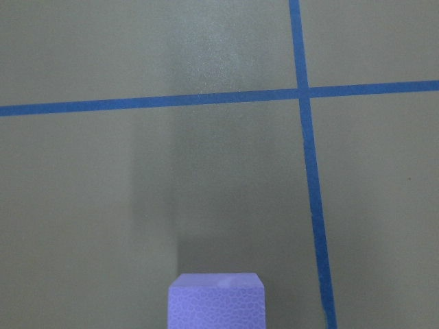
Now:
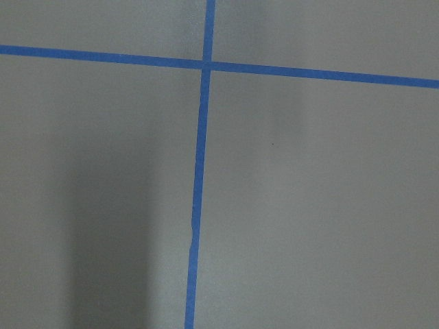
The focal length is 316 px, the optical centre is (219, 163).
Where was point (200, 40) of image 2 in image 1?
[291, 66]
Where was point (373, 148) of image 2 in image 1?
out of view
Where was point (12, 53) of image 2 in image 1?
[72, 111]
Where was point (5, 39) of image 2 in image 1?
[64, 96]
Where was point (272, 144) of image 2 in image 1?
[407, 179]
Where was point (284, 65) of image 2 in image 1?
[399, 80]
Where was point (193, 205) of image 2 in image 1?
[318, 274]
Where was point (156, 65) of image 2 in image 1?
[242, 101]
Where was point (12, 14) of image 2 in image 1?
[70, 68]
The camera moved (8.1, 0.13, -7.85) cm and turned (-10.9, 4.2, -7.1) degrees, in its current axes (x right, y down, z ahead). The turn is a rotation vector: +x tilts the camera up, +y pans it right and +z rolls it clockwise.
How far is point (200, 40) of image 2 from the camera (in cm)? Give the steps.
In image 1: (291, 66)
Lens distortion: small
Corrected for the turn = (291, 66) rotated by (10.9, -4.2, 7.1) degrees = (288, 7)
Disparity in x = 288 - 200 = 88 px
Pixels from centre = 288 - 219 = 69 px
Depth = (focal length · move right - pixels from centre · move ahead) / disparity = (316 · 8.1 - 69 · (-7.85)) / 88 = (2559.6 - (-541.65)) / 88 = 3101.25 / 88 = 35.2 cm
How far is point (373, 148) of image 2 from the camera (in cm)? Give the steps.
In image 1: out of view, so can't triangulate
Depth ≈ 36.6 cm
